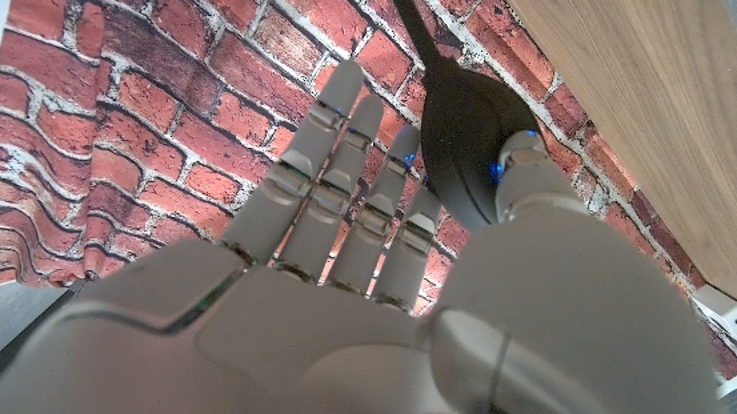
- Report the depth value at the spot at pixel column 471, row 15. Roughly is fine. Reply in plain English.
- In camera coordinates, the spot at pixel column 471, row 15 has a depth of 49 cm.
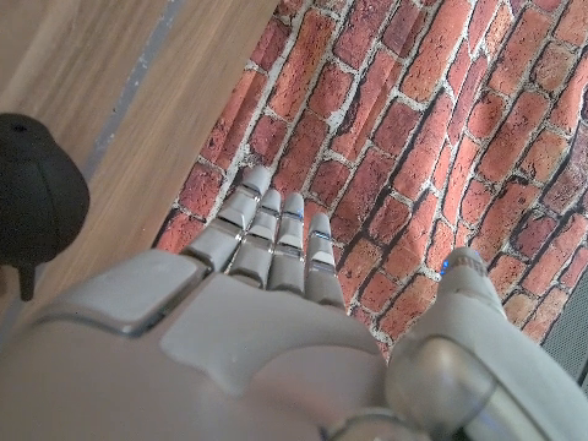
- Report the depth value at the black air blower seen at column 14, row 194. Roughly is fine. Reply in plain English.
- In camera coordinates, the black air blower seen at column 14, row 194 has a depth of 13 cm.
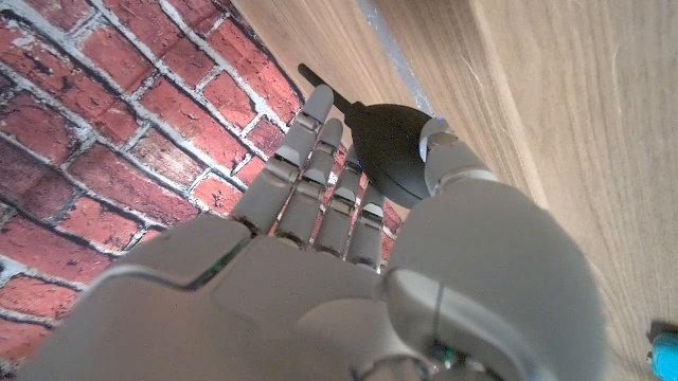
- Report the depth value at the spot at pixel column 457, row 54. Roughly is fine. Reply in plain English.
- In camera coordinates, the spot at pixel column 457, row 54 has a depth of 20 cm.
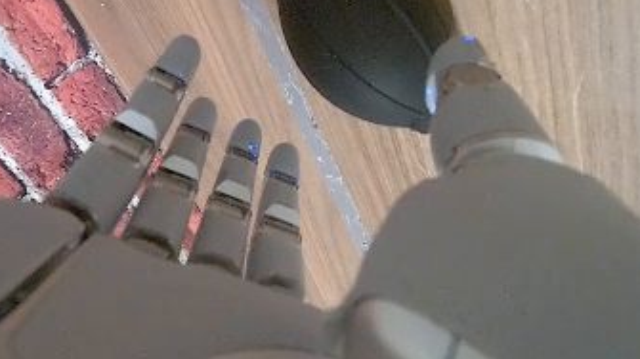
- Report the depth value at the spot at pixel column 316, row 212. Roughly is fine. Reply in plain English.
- In camera coordinates, the spot at pixel column 316, row 212 has a depth of 36 cm.
